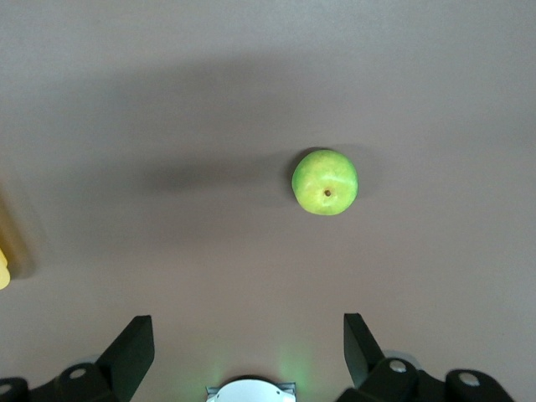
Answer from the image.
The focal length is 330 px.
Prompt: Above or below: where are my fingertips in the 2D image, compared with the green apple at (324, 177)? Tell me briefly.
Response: In the 2D image, the fingertips are below the green apple at (324, 177).

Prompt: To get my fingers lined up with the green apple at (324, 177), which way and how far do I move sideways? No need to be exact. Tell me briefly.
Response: Should be 77 mm to the right.

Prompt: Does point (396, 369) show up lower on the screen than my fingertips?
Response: Yes.

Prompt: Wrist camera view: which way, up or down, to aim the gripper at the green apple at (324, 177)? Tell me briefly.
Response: Up, in the image.

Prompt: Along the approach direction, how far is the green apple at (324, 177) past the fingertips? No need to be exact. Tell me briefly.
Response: I'd say 227 mm.

